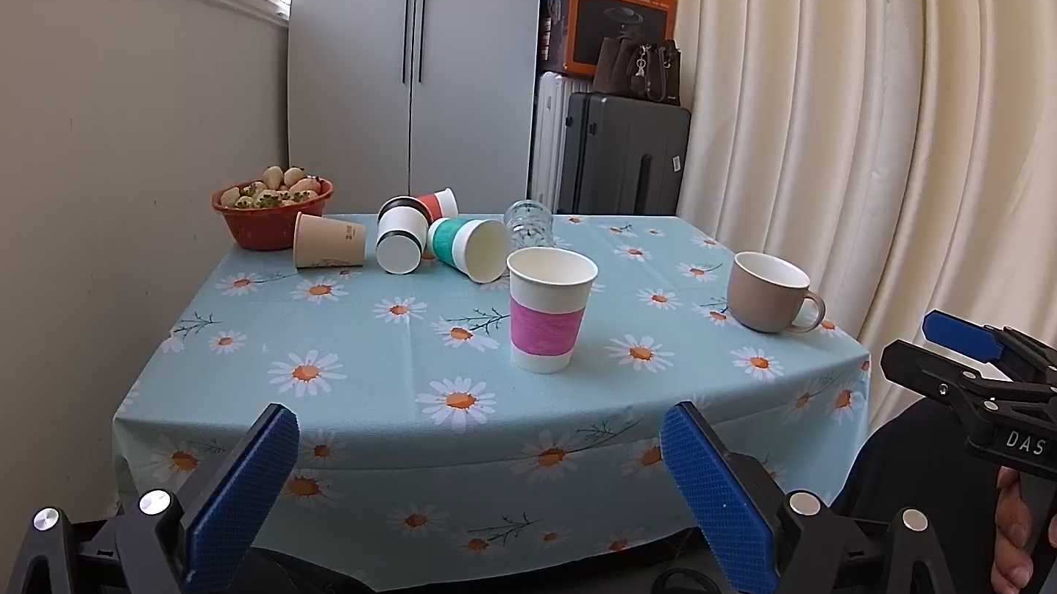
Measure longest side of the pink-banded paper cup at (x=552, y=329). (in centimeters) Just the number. 10.8
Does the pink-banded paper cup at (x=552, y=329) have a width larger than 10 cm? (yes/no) No
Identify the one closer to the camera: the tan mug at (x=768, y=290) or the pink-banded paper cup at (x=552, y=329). pink-banded paper cup
